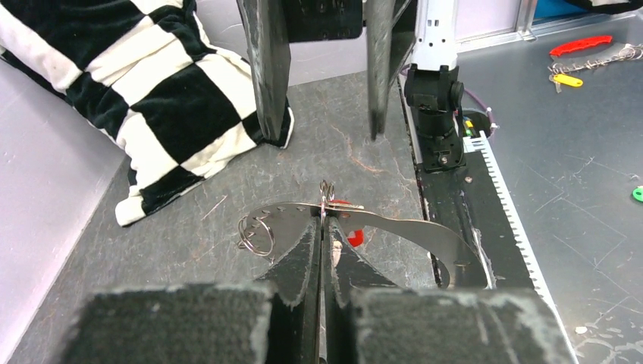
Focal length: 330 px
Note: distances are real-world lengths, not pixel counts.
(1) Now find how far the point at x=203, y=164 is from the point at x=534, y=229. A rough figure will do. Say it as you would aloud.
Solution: six hundred three millimetres
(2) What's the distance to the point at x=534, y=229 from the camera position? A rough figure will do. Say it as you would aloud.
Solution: four hundred sixty millimetres
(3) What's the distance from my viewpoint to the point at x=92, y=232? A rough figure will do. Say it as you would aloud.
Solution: six hundred eighty-nine millimetres
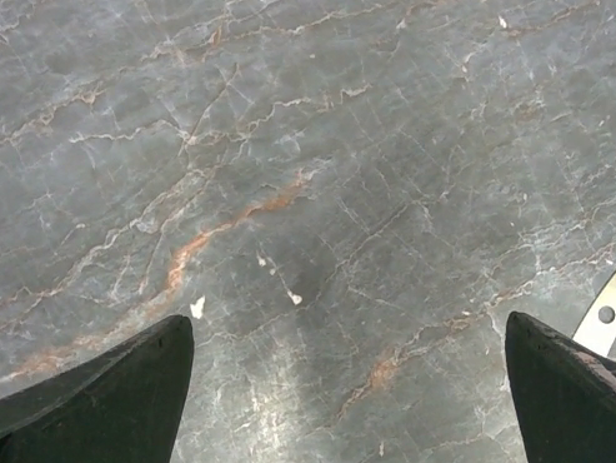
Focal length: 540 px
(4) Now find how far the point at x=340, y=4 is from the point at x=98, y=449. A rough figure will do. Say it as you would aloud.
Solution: two hundred forty-seven millimetres
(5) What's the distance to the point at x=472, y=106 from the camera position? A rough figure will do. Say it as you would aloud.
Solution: two hundred seventy-four millimetres
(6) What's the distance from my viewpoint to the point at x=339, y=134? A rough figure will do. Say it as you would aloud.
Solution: two hundred seventy-four millimetres
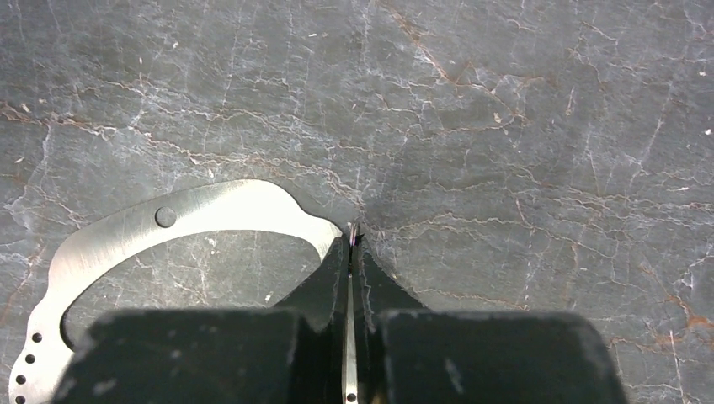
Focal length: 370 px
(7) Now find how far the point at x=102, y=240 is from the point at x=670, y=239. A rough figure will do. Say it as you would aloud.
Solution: two hundred fifty-one millimetres
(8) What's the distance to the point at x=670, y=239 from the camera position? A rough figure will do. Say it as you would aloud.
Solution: one hundred sixty-five millimetres
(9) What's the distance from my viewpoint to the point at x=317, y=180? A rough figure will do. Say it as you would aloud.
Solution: one hundred fifty-six millimetres
